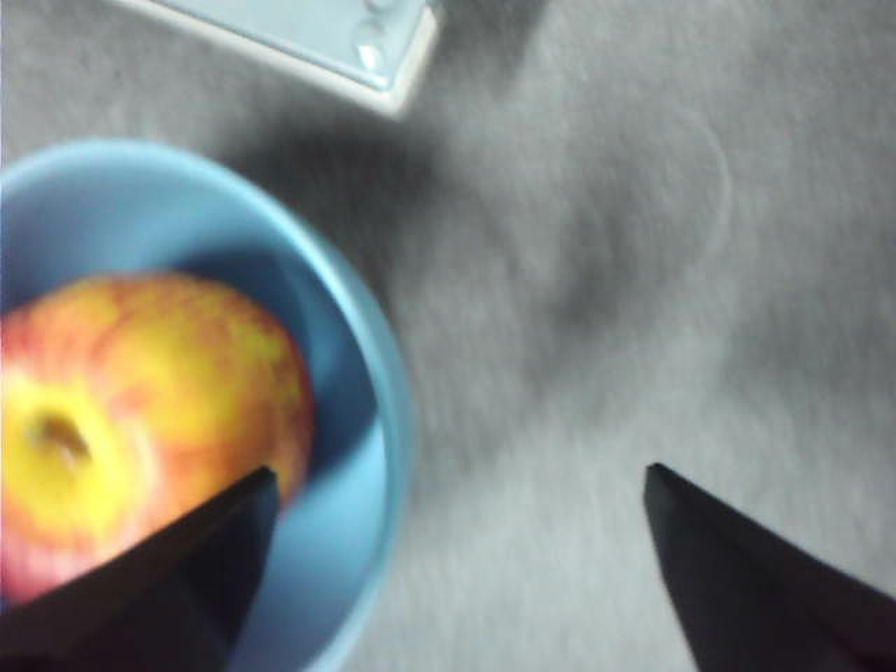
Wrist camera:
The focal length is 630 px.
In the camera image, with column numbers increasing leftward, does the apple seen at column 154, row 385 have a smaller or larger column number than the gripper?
larger
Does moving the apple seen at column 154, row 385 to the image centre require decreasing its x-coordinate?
no
